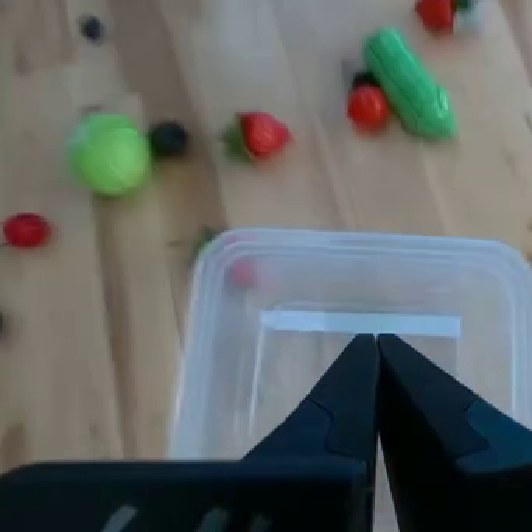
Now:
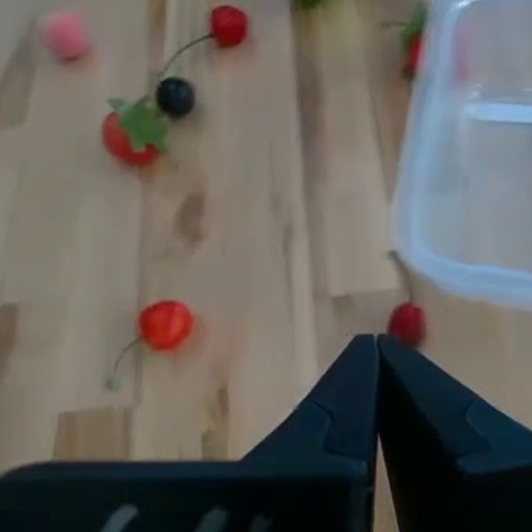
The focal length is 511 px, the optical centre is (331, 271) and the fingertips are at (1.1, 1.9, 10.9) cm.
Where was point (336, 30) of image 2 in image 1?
[138, 221]
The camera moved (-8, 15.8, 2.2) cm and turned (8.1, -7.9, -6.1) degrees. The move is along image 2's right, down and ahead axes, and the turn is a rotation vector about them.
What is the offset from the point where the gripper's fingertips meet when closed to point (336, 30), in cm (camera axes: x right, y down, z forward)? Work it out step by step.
In image 1: (138, 221)
Lens distortion: small
Without the rotation = (138, 221) rotated by (-8.1, 7.9, 6.1) degrees = (218, 278)
Parallax in y = 278 − 30 = 248 px
Pixels from centre = 278 − 271 = 7 px
Depth = (focal length × move down − pixels from centre × move ahead) / parallax = (511 × 15.8 − 7 × 2.2) / 248 = (8073.8 − 15.4) / 248 = 8058.4 / 248 = 32.5 cm
Right of the camera = (x − centre x) × depth / focal length = (336 − 331) × 32.5 / 511 = 0.3 cm
Down from the camera = (y − centre y) × depth / focal length = (30 − 271) × 32.5 / 511 = -15.3 cm
From the fingertips = (right, down, depth) − fingertips = (0.3, -15.3, 32.5) − (1.1, 1.9, 10.9) = (-0.8, -17.2, 21.6) cm
Is that point where the fingertips would close? no
